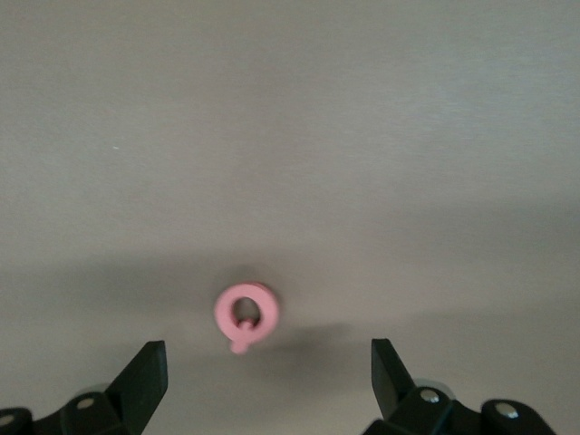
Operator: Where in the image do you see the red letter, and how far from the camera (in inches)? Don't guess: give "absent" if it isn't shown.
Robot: column 245, row 313, 7.7 inches
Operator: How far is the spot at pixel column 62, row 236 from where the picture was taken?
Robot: 7.8 inches.
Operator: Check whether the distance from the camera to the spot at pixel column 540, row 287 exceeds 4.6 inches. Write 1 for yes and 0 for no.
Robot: 1
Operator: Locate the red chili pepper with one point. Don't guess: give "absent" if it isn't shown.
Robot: absent
